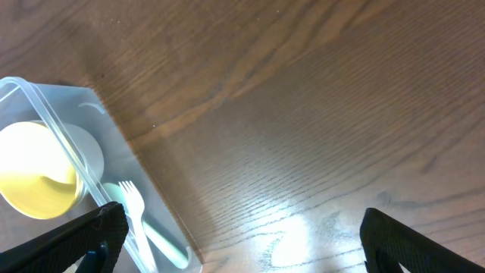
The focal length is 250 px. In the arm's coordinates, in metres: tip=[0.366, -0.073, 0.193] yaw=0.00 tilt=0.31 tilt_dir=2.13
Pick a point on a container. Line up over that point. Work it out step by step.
Container: at (61, 105)
Spot straight below the gripper: (270, 137)
Offset right in the image ≈ -0.262 m
Offset up in the image ≈ 0.036 m
Image right, in the arm's axes = (cos(yaw), sin(yaw)) = (cos(0.00), sin(0.00)) = (1.000, 0.000)
Image up, in the arm's axes = (-sin(yaw), cos(yaw)) = (0.000, 1.000)
Move = offset right * image right + offset up * image up = -0.262 * (1.000, 0.000) + 0.036 * (0.000, 1.000) = (-0.262, 0.036) m
New position = tip + move = (0.366, -0.073) + (-0.262, 0.036) = (0.104, -0.037) m
Distance to move = sqrt((-0.262)^2 + 0.036^2) = 0.264 m
Lined up to begin with (within 0.02 m)? 0.264 >= 0.02, so no
